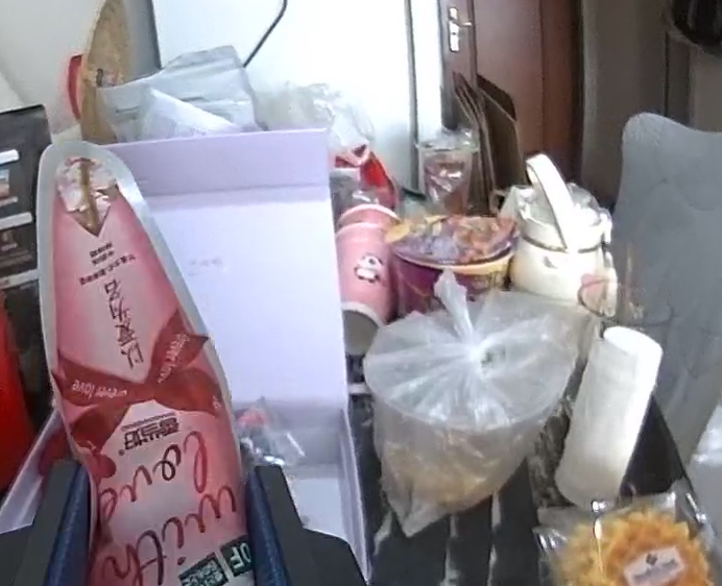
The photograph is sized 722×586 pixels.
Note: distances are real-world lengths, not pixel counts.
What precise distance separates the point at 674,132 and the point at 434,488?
71.0 centimetres

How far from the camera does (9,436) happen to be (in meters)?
0.418

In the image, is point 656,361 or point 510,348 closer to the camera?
point 656,361

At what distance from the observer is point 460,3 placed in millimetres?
3653

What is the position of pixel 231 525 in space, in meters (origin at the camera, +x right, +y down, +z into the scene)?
(-0.022, 0.042, 0.109)

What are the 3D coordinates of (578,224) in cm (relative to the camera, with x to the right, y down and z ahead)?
(20.2, -6.1, 56.4)

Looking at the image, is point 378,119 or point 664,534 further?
point 378,119

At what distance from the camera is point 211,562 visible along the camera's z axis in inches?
4.12

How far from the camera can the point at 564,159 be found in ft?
12.940

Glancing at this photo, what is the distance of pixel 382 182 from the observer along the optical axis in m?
0.892

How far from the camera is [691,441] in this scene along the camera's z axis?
675 millimetres

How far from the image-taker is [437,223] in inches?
26.95

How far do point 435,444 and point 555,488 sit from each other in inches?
5.14

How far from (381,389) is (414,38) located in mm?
812

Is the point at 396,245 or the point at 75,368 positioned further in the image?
the point at 396,245

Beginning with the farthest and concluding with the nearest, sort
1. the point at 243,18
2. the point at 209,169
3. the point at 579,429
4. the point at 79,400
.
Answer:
the point at 243,18 → the point at 209,169 → the point at 579,429 → the point at 79,400

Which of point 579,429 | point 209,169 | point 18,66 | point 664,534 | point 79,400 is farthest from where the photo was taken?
point 18,66

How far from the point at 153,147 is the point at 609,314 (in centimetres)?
43.8

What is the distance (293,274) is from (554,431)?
0.259 metres

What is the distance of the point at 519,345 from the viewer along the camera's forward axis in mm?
436

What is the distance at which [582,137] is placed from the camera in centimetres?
380.6

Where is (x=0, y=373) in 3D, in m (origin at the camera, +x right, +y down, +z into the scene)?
(-0.255, 0.059, 0.406)

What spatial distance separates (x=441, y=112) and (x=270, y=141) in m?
0.633
